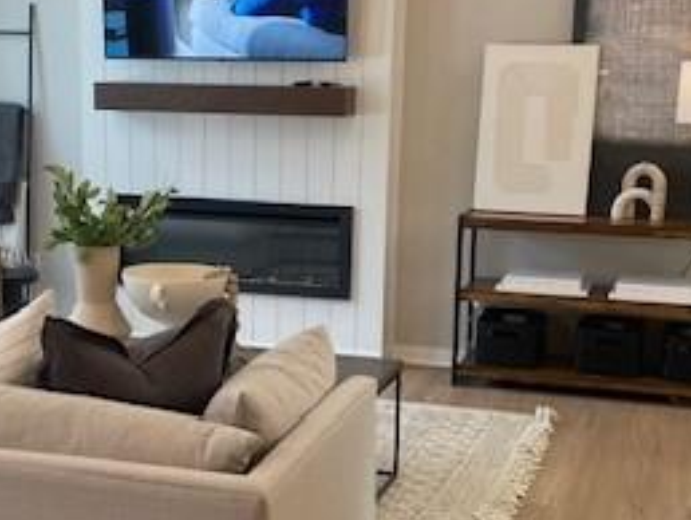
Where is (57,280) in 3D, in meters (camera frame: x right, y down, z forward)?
(-1.53, 0.11, 6.72)

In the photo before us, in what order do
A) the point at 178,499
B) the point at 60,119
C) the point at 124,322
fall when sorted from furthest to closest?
the point at 60,119
the point at 124,322
the point at 178,499

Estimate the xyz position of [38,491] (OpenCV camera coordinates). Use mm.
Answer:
(-614, 463, 2505)

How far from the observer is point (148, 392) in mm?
2728

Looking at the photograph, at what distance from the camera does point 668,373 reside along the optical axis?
5.45m

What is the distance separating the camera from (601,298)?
539cm

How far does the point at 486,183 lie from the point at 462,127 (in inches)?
13.4

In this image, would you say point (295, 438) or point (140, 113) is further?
point (140, 113)

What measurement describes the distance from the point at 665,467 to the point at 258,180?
7.91ft

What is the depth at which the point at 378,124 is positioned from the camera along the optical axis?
5830 millimetres

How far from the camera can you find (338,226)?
5.93 metres

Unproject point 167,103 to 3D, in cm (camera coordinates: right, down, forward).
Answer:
(-84, -73, 598)

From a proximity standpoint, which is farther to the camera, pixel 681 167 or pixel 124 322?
pixel 681 167

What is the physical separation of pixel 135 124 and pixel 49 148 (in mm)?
630

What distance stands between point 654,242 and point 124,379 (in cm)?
357

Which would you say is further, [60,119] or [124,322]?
[60,119]

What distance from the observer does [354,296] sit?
596 cm

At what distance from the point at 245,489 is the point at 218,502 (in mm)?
58

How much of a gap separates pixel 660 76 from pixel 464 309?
138 cm

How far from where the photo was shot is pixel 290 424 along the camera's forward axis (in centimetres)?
275

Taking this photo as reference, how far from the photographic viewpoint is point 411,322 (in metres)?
6.15

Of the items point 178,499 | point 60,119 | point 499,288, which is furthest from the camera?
point 60,119

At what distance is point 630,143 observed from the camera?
223 inches
